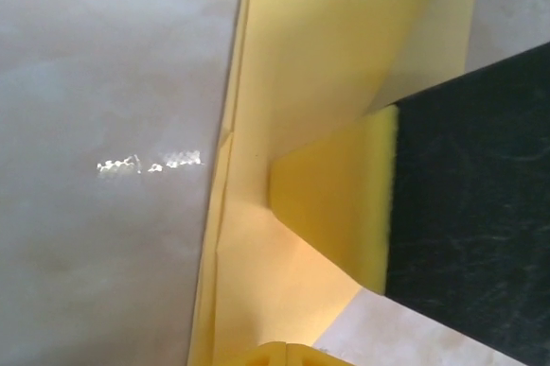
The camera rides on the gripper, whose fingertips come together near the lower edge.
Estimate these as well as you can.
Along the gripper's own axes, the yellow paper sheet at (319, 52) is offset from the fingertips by 0.9 centimeters right, 7.0 centimeters up and 4.4 centimeters forward.
